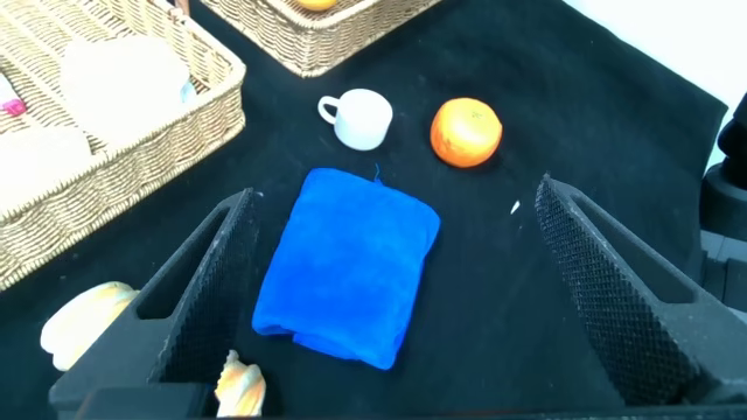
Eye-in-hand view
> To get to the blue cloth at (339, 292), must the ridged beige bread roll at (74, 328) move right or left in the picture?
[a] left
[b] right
[b] right
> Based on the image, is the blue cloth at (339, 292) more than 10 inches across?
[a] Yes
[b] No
[b] No
